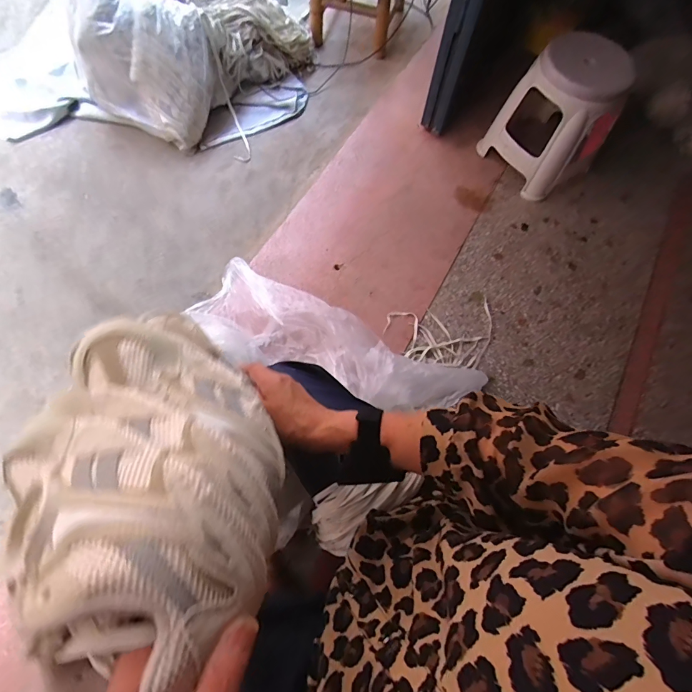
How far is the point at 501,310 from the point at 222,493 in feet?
3.318

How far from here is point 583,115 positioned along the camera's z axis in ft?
3.422

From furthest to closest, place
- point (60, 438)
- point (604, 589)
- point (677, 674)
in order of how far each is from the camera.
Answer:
point (60, 438)
point (604, 589)
point (677, 674)

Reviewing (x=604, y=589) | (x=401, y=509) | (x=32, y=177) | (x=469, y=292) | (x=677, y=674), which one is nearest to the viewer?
(x=677, y=674)

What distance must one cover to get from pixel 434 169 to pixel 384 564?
123.7cm

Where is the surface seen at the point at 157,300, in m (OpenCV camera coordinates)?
(-0.502, -0.121, 1.022)

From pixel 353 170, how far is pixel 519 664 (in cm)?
129.2

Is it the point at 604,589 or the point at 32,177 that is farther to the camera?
the point at 32,177

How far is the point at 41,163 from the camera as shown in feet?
4.052

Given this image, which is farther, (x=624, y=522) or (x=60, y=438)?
(x=60, y=438)

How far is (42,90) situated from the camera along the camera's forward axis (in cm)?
129.3

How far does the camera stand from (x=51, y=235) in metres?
1.101

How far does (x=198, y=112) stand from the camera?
1.202m

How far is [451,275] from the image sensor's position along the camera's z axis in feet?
3.648

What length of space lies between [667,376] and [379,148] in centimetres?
110.1

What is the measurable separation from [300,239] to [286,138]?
1.453ft

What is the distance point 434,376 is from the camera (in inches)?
35.51

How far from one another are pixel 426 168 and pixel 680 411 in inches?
39.94

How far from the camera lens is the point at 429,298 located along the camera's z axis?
1.074m

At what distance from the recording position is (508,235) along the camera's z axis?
3.879ft

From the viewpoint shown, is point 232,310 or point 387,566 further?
point 232,310

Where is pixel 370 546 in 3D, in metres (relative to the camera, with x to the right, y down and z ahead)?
(0.025, 0.210, 0.401)

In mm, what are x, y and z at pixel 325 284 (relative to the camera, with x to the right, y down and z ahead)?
(-57, -172, 1071)
